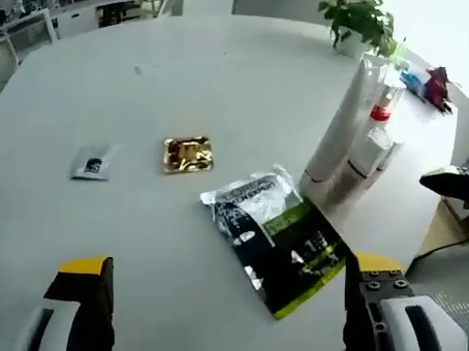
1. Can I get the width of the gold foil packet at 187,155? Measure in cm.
6.3
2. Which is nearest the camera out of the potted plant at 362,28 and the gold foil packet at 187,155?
gold foil packet
